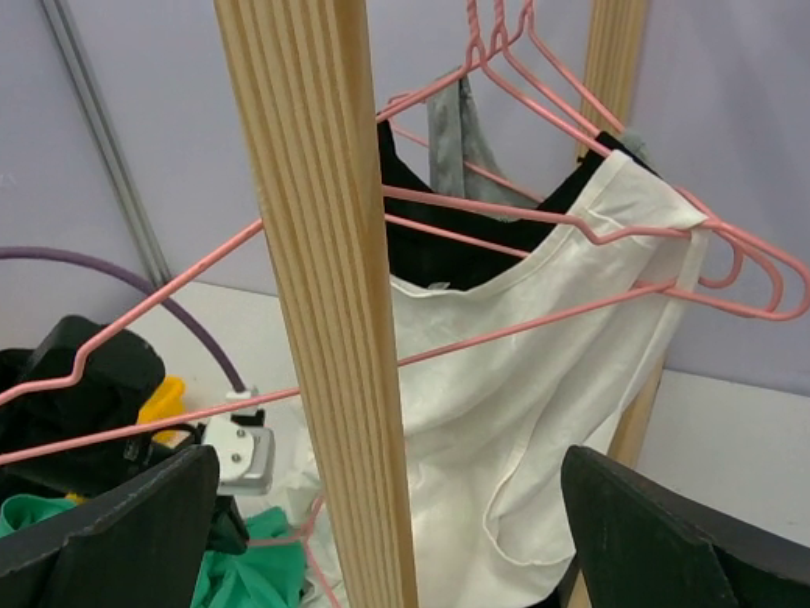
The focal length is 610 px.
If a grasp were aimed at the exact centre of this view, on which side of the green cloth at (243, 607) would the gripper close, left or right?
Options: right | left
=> right
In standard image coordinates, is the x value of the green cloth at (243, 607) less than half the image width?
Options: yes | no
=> yes
